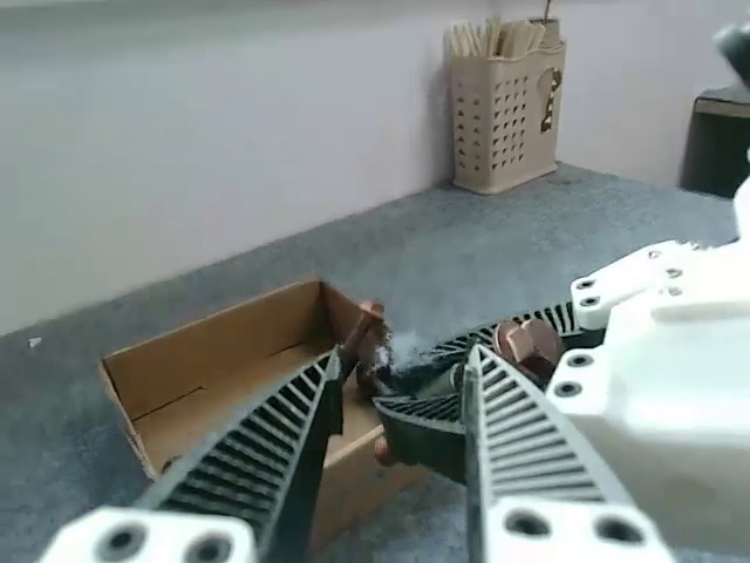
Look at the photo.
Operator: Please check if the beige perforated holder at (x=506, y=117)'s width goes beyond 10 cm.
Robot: yes
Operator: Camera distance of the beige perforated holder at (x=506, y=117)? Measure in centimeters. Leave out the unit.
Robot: 72.0
